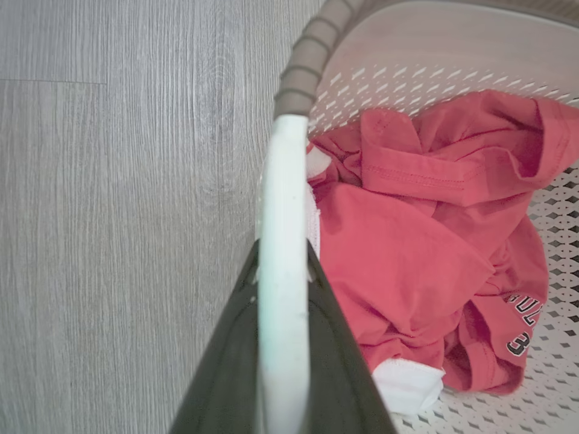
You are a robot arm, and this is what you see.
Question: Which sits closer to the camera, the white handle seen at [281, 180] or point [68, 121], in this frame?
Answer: the white handle seen at [281, 180]

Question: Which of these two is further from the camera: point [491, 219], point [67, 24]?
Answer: point [67, 24]

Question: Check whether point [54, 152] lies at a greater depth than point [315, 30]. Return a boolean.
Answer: true

